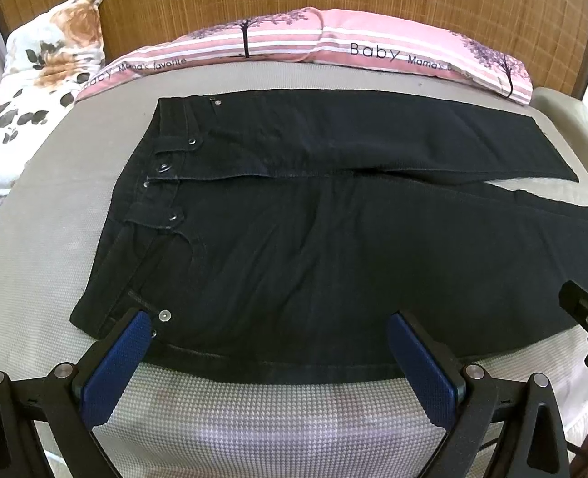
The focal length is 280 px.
the black pants near (334,240) vs the bed near (266,421) closest: the bed
the surface at (312,151) observed depth: 27.2 centimeters
the surface at (174,98) camera distance: 34.4 centimeters
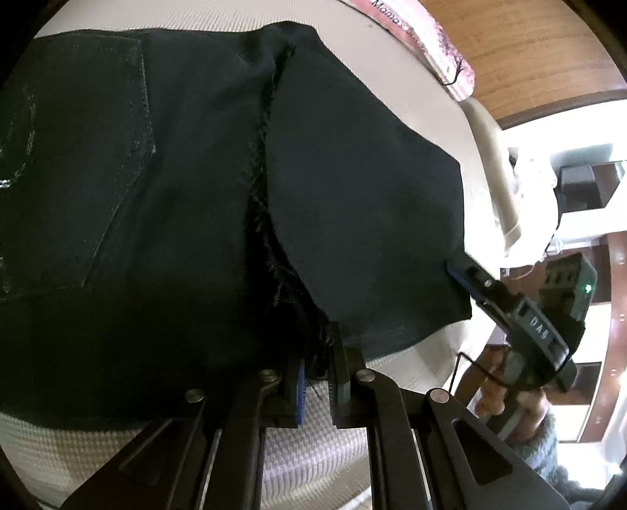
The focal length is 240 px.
the surface at (521,232) vs the surface at (246,118) closest: the surface at (246,118)
the surface at (125,221) observed depth: 7.6 centimeters
the surface at (420,299) camera distance: 18.1 centimeters
